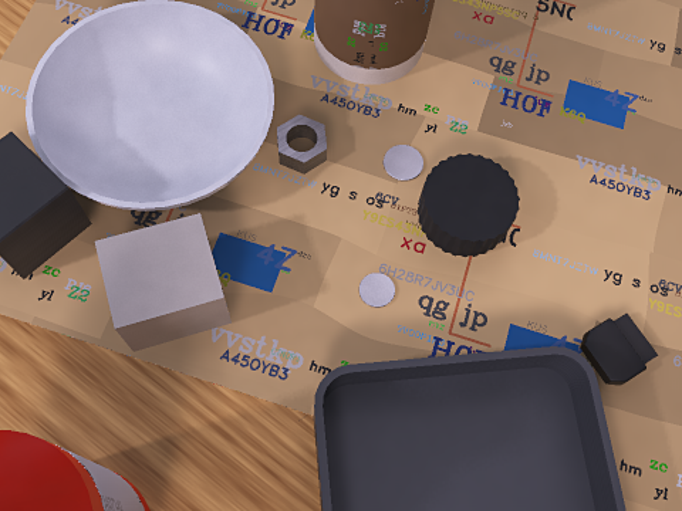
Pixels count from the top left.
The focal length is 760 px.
Question: how much farther is the coin at pixel (402, 162) compared to the block at pixel (162, 283)
Report lengths in millimeters.
Answer: 72mm, approximately.

Question: distance from camera to the tray at pixel (466, 435)? Report lengths in millimeters.
Answer: 365mm.

Question: Say how far the coin at pixel (402, 162) is from pixel (142, 403). Report lengths in millimeters.
Answer: Approximately 185mm.

Question: Depth to the nut at pixel (301, 131), please. Report lengths in millimeters.
Answer: Depth: 418mm.

Question: From this vantage point, how far off is the cap at pixel (468, 205)? Report lengths in millimeters.
Answer: Somewhere near 390mm.

Question: Looking at this photo, what's the depth of the plug at pixel (617, 349)? Report lengths in millimeters.
Answer: Depth: 377mm.

Question: Which lies at a shorter distance from the camera: pixel (131, 347) or pixel (264, 31)?
Answer: Pixel (131, 347) is closer to the camera.

Question: What distance separates pixel (377, 229) from the camera? Report lengths in millimeters.
Answer: Its depth is about 406mm.

